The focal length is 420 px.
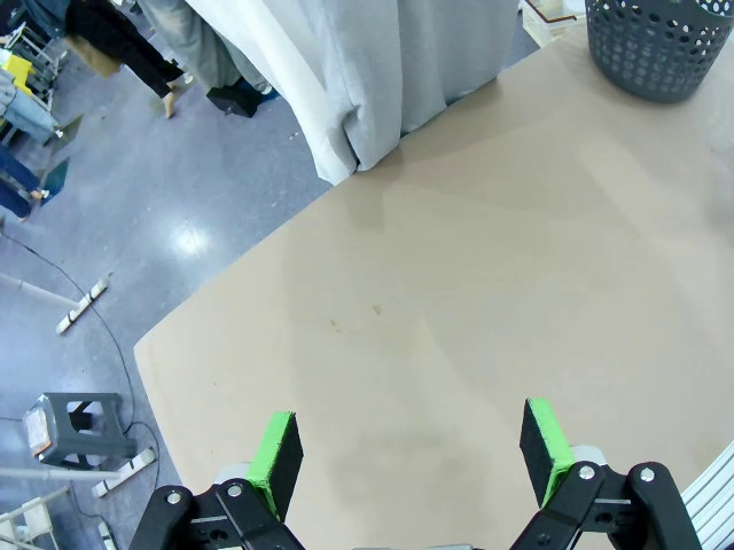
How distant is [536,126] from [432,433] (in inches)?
16.55

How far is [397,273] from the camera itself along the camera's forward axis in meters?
0.507

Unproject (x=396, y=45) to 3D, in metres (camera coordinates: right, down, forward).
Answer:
(0.033, -0.248, 0.390)

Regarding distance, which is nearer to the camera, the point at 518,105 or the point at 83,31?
the point at 518,105

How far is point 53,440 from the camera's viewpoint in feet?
3.969

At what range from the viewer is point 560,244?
1.497ft

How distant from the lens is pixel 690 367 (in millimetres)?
364

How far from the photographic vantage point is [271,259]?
22.34 inches

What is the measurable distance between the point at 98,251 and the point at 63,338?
0.541 metres

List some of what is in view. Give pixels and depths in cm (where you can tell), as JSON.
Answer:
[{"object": "training pants", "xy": [447, 59], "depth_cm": 47.5}, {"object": "bare tan counter", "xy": [459, 288], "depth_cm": 47.9}, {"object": "white coat", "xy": [288, 79]}, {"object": "dark mesh basket", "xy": [661, 47]}]

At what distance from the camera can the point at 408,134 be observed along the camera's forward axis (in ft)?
1.851

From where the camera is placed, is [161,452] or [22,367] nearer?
[161,452]

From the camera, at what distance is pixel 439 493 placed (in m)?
0.415

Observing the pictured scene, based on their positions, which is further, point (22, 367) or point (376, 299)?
point (22, 367)

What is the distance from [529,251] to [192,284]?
154.4 centimetres

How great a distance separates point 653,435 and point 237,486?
0.456m

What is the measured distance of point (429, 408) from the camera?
448 millimetres

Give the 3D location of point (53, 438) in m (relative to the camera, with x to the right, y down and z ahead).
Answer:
(-1.229, 0.625, 1.214)
